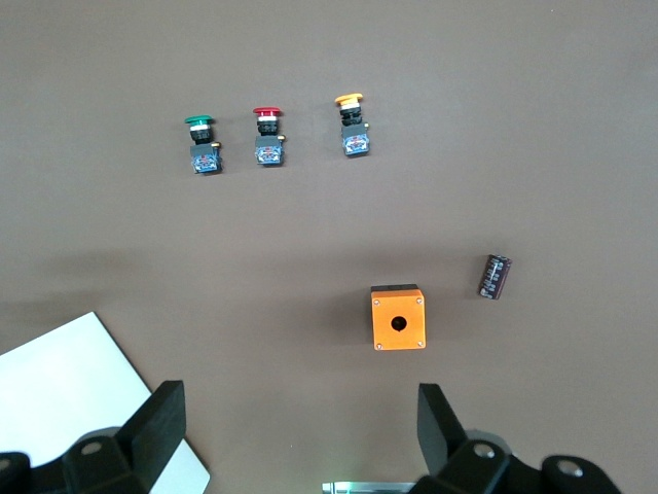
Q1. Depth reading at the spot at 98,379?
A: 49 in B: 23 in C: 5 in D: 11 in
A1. B

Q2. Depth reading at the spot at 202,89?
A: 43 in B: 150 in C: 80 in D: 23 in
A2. D

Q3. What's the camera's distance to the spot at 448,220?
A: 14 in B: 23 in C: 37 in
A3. B

